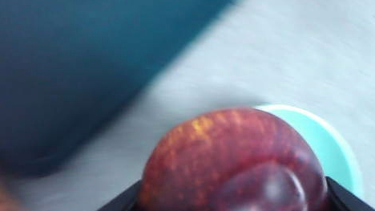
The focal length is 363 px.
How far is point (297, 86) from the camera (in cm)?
35.5
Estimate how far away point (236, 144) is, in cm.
9.8
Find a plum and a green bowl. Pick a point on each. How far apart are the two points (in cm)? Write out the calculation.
Plum: at (234, 201), depth ≈ 9.1 cm
Green bowl: at (337, 149), depth ≈ 29.0 cm
Difference across the image ≈ 8.2 cm
Depth difference = 29.0 − 9.1 = 19.9 cm
Straight-line distance = √(difference across the image² + depth difference²) = √(8.2² + 19.9²) = 21.5 cm
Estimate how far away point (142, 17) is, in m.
0.333
